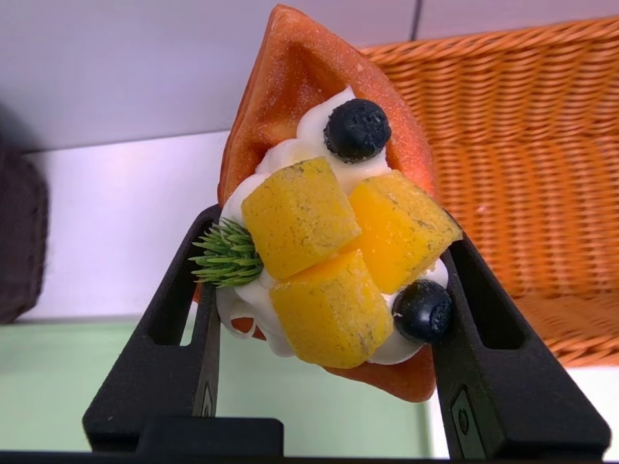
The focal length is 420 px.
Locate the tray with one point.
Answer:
(60, 386)

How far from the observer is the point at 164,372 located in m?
0.079

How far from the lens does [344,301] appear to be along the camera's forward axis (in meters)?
0.086

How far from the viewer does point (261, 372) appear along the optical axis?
31.4 centimetres

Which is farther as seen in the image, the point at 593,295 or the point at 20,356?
the point at 20,356

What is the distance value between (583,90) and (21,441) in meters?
0.495

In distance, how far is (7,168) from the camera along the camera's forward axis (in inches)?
12.37

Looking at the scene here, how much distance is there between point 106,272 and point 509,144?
1.134ft

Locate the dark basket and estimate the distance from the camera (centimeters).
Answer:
(4, 232), 30.5 centimeters

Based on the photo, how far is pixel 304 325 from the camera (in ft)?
0.295

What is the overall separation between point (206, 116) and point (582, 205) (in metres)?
0.295

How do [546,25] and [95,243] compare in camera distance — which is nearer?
[546,25]

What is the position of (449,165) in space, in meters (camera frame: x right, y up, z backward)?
(0.108, 0.051, -0.333)

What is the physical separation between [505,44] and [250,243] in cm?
24.4

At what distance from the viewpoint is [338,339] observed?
0.087m

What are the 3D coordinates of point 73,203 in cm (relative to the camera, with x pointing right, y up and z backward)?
(-22.1, 2.7, -37.6)

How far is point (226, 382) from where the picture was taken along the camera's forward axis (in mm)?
314

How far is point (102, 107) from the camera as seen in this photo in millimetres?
327

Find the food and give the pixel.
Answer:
(331,258)

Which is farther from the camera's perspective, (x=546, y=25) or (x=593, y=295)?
(x=593, y=295)
